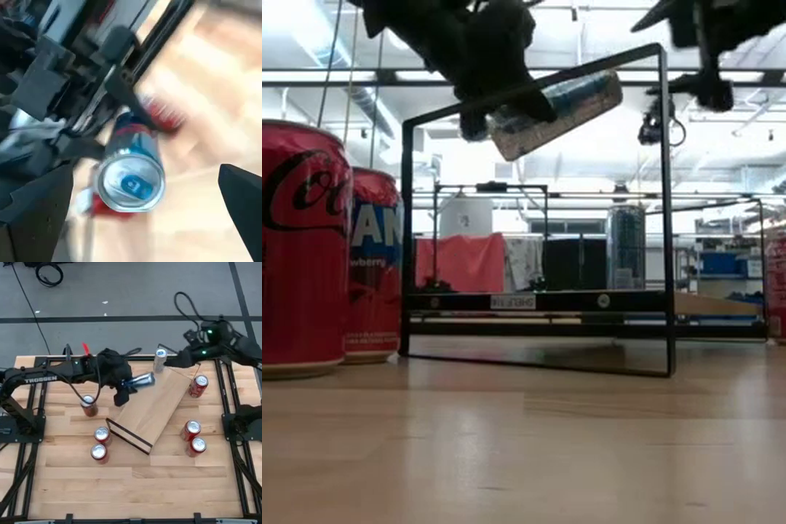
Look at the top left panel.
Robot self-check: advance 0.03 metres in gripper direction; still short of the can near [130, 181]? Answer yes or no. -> Yes
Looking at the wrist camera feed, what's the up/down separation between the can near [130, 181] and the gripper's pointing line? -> In gripper coordinates, the vertical delta from the gripper's pointing axis to the can near [130, 181] is 0.040 metres down.
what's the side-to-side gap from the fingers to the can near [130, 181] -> I need to move sideways to line up with the can near [130, 181], and the move is 0.007 metres left.
